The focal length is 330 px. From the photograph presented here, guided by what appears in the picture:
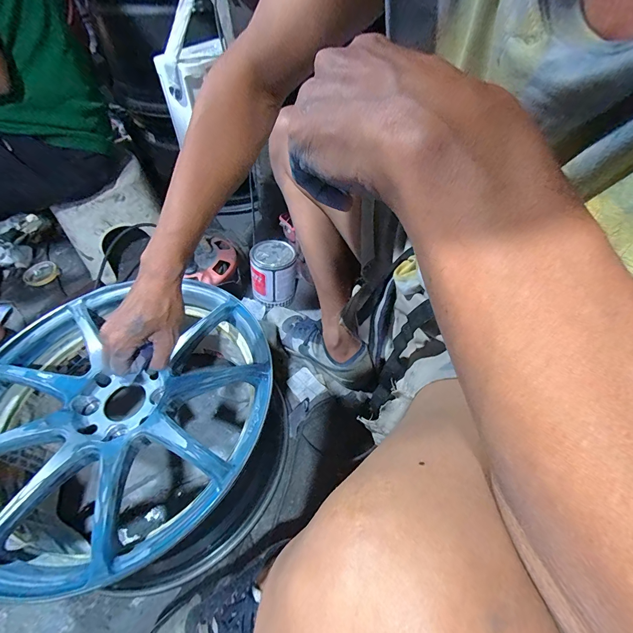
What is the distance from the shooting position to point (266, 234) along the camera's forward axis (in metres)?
0.871

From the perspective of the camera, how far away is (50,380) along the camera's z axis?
0.460m

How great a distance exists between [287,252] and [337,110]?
1.988 ft

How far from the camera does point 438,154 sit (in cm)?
10.7

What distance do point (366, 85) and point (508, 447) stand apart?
14.9cm

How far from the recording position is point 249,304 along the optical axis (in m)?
0.741

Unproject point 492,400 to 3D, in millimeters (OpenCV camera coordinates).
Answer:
(53, 25, 98)

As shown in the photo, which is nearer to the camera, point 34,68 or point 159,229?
point 159,229

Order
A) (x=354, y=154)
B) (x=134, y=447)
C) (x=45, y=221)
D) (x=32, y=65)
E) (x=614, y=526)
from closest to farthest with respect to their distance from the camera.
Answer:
(x=614, y=526), (x=354, y=154), (x=134, y=447), (x=32, y=65), (x=45, y=221)

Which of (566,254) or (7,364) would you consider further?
(7,364)

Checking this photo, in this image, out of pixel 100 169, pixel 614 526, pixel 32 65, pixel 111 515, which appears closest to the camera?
pixel 614 526

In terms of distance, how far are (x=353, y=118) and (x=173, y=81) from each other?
609mm

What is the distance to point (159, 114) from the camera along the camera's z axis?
2.533ft

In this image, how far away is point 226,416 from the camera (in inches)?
24.93

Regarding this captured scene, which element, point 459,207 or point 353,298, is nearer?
point 459,207

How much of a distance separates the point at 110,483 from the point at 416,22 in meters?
0.517

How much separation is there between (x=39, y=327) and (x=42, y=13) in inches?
20.46

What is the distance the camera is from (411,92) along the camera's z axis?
0.394 ft

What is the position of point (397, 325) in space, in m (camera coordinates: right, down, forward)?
(0.109, 0.012, 0.438)

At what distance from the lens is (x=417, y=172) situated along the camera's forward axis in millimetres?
112

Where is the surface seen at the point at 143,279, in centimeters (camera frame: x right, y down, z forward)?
(-19.8, -4.2, 37.6)

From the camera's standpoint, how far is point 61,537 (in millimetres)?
473

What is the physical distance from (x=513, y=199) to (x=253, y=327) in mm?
449
